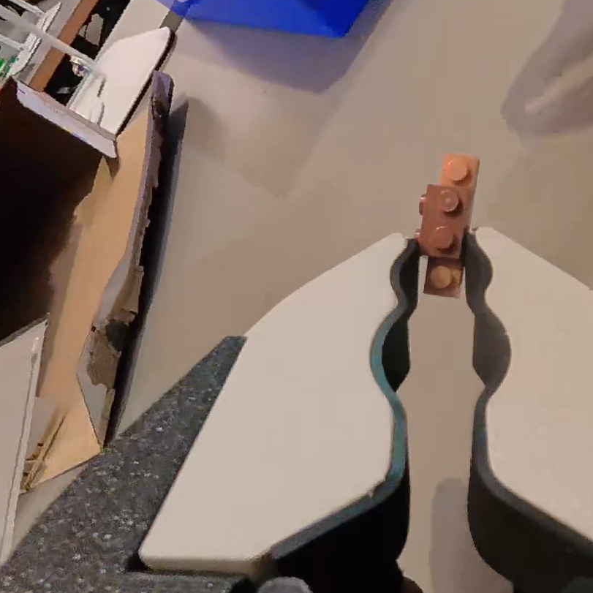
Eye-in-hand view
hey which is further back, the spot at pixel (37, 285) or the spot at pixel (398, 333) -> the spot at pixel (37, 285)
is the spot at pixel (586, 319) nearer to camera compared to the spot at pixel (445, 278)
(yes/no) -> yes
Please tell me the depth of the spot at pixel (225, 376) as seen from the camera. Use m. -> 0.093 m
